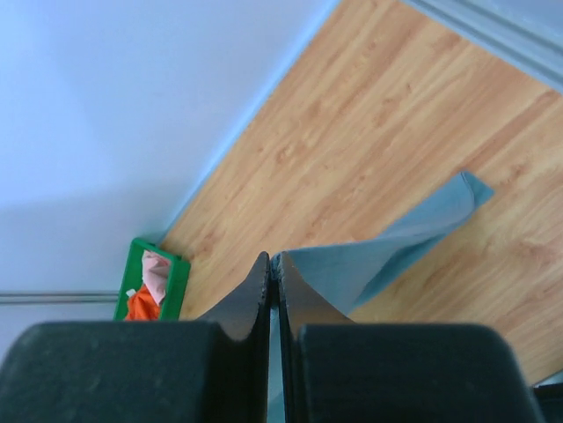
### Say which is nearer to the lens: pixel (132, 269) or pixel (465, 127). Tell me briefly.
Going with pixel (465, 127).

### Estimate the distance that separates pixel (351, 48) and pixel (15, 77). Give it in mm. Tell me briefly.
610 mm

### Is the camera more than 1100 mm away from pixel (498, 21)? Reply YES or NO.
NO

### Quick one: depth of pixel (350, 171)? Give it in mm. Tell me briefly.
That's 625 mm.

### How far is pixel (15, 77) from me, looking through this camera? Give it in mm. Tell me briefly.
Its depth is about 578 mm.

